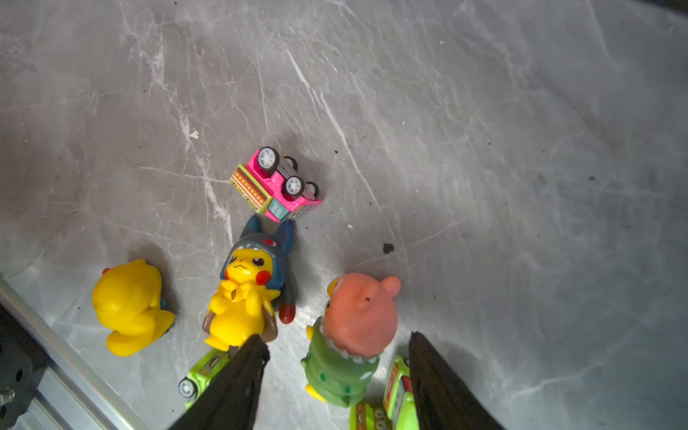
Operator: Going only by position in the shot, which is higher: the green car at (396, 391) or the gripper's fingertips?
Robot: the gripper's fingertips
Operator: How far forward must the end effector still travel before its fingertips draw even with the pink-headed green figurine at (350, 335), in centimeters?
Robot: about 1.7cm
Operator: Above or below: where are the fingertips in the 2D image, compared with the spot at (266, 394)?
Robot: above
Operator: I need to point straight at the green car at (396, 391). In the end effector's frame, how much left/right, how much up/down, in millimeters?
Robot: 35mm right / 57mm down
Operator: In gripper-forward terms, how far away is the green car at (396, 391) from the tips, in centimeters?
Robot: about 1.4cm
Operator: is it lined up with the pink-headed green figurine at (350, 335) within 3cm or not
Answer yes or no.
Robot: yes
